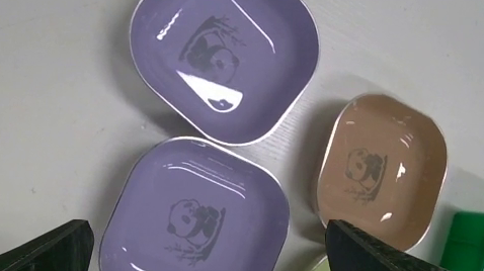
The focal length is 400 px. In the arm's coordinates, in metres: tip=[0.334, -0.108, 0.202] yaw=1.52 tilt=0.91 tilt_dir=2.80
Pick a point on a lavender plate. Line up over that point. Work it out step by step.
Lavender plate: pixel (225, 37)
Where the gripper would land: (135, 196)
Error right in the picture ≈ 0.077 m
Error up in the picture ≈ 0.136 m
Picture right, in the arm's axes = (cos(yaw), sin(yaw)) = (cos(1.52), sin(1.52)) = (0.051, 0.999)
Picture up, in the arm's axes = (-sin(yaw), cos(yaw)) = (-0.999, 0.051)
Move = error right × picture right + error up × picture up = 0.077 × (0.051, 0.999) + 0.136 × (-0.999, 0.051) = (-0.132, 0.084) m
Target = tip + move = (0.334, -0.108) + (-0.132, 0.084) = (0.202, -0.024) m
Distance to move = √((-0.132)² + 0.084²) = 0.156 m
Lined up before the move (within 0.02 m)? 0.156 ≥ 0.02, so no
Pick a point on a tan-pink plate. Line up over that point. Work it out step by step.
Tan-pink plate: pixel (383, 171)
Where the gripper would land: (135, 196)
Error right in the picture ≈ 0.253 m
Error up in the picture ≈ 0.020 m
Picture right, in the arm's axes = (cos(yaw), sin(yaw)) = (cos(1.52), sin(1.52)) = (0.051, 0.999)
Picture up, in the arm's axes = (-sin(yaw), cos(yaw)) = (-0.999, 0.051)
Move = error right × picture right + error up × picture up = 0.253 × (0.051, 0.999) + 0.020 × (-0.999, 0.051) = (-0.007, 0.254) m
Target = tip + move = (0.334, -0.108) + (-0.007, 0.254) = (0.327, 0.146) m
Distance to move = √((-0.007)² + 0.254²) = 0.254 m
Lined up before the move (within 0.02 m)? 0.254 ≥ 0.02, so no
